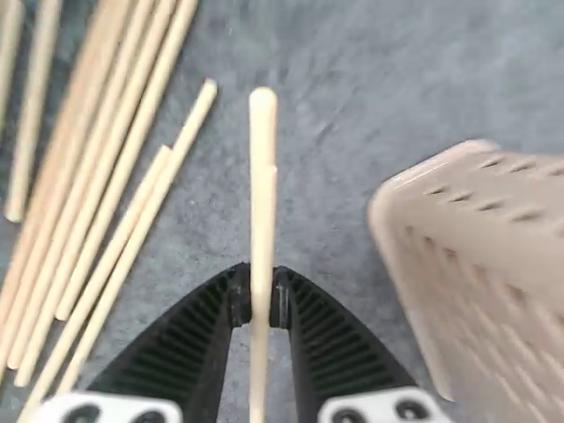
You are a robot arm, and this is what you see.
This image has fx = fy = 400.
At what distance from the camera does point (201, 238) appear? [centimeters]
18.4 centimeters.
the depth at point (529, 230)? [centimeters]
11.6 centimeters.
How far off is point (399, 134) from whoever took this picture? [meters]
0.190 meters.
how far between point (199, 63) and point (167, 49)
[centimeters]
1.3 centimeters.
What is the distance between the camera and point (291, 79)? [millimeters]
173 millimeters.
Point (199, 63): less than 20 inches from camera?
Yes.
